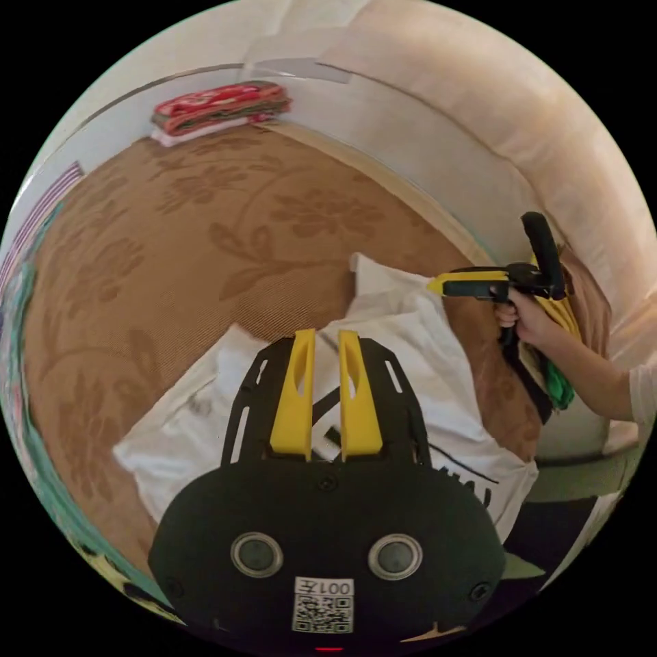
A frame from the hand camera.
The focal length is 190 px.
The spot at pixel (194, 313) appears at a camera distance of 21.0 cm.
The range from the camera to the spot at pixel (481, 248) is 44.5 cm.
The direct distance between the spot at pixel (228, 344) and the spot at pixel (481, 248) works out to 67.2 cm.
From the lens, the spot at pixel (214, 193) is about 27.4 cm away.
